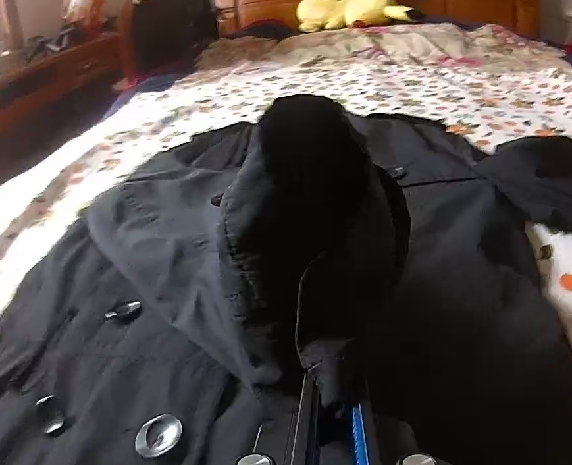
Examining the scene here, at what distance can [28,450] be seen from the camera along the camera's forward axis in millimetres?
186

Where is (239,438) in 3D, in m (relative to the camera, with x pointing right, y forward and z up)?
(-0.023, 0.164, -0.091)

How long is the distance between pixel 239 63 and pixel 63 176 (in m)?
0.98

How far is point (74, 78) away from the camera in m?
1.52

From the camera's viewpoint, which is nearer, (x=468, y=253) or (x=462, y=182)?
(x=468, y=253)

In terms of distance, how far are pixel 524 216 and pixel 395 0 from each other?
1.64 metres

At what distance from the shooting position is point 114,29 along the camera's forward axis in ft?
6.30

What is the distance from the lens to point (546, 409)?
14.7 cm

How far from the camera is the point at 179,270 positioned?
0.974ft

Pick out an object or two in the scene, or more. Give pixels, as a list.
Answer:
- coat (310, 233)

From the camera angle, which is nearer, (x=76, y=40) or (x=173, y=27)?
(x=173, y=27)

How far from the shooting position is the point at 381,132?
48.8cm

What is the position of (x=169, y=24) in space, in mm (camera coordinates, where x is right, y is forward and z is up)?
(-475, 1405, 824)

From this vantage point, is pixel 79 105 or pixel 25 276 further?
pixel 79 105

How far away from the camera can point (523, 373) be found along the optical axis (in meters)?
0.17

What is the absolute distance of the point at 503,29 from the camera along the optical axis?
4.251ft

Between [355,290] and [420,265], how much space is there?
0.16 m

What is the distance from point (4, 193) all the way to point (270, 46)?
46.71 inches
